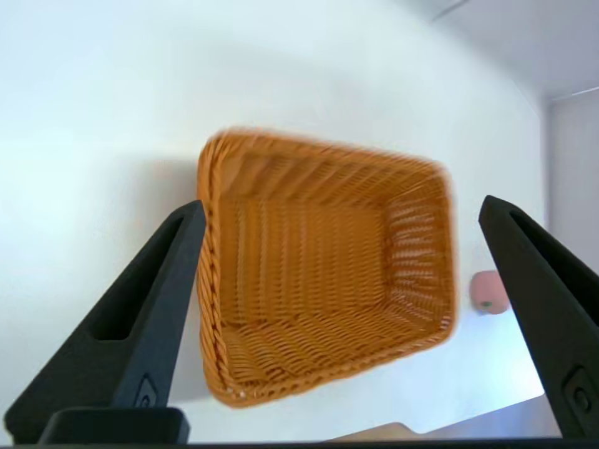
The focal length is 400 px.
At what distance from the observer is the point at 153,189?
0.346 metres

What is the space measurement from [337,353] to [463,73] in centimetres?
52.3

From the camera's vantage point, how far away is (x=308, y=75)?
0.456 meters

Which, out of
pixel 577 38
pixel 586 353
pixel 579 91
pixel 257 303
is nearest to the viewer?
pixel 586 353

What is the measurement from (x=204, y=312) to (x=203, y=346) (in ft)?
0.073

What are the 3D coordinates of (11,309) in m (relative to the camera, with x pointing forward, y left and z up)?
(0.283, 0.197, -0.059)

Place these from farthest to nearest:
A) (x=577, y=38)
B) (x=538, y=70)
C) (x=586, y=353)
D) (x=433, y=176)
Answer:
(x=538, y=70) > (x=577, y=38) > (x=433, y=176) > (x=586, y=353)

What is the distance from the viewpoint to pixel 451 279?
0.420 meters

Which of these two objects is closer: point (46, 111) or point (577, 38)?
point (46, 111)

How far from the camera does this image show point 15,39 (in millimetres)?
299

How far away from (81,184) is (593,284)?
32.9 cm

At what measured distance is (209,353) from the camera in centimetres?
26.6

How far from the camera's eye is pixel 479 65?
2.232 ft

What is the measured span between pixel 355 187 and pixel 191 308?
0.647ft

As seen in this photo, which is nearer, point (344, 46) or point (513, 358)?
point (344, 46)

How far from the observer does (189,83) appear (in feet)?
1.222

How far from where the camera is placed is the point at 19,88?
0.977ft

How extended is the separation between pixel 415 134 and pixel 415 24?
0.167m

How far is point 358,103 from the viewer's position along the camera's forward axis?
0.498 m

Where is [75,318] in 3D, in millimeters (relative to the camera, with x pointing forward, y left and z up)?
(304, 166, -70)

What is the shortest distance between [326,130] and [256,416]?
1.019 feet

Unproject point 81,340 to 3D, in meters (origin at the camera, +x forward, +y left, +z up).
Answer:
(0.074, 0.040, -0.021)

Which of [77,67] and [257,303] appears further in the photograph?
[257,303]
